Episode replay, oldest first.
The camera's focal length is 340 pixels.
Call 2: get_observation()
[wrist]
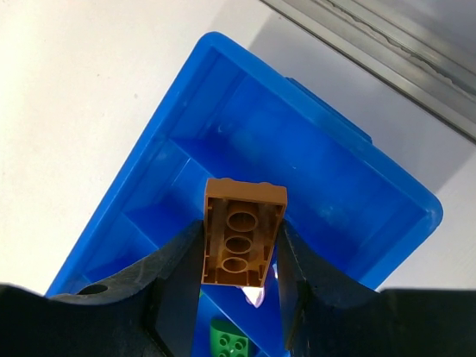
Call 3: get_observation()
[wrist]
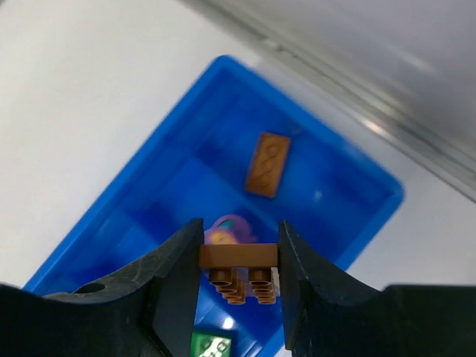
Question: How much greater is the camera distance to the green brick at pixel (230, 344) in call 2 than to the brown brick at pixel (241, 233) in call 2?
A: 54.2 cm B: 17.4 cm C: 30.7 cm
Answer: B

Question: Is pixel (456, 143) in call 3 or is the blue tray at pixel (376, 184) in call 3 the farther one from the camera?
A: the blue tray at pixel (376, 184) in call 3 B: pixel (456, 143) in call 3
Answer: B

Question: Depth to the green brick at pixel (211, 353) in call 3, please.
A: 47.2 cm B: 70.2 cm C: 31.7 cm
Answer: C

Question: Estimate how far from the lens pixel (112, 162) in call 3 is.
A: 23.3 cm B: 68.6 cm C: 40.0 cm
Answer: C

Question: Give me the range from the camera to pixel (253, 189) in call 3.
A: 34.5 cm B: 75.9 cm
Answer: A

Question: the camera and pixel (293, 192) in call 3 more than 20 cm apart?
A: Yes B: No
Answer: A

